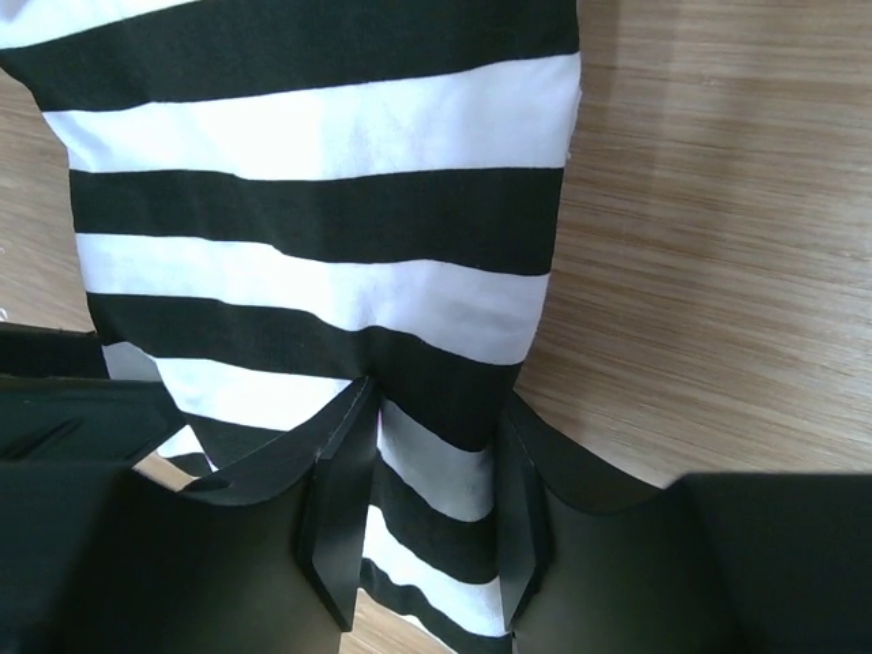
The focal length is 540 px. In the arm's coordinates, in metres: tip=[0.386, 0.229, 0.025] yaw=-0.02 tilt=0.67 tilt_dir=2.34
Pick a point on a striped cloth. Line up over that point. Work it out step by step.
Striped cloth: pixel (316, 183)
Where the gripper would land: (428, 390)
Error right in the image ≈ -0.024 m
Error up in the image ≈ 0.056 m
Image right, in the arm's axes = (cos(yaw), sin(yaw)) = (cos(-0.02), sin(-0.02)) = (1.000, -0.020)
Image up, in the arm's axes = (-sin(yaw), cos(yaw)) = (0.020, 1.000)
Move = error right × image right + error up × image up = -0.024 × (1.000, -0.020) + 0.056 × (0.020, 1.000) = (-0.023, 0.056) m
Target = tip + move = (0.386, 0.229) + (-0.023, 0.056) = (0.363, 0.285) m
Length of the move = √((-0.023)² + 0.056²) = 0.061 m
Lined up before the move (within 0.02 m)? 0.061 ≥ 0.02, so no
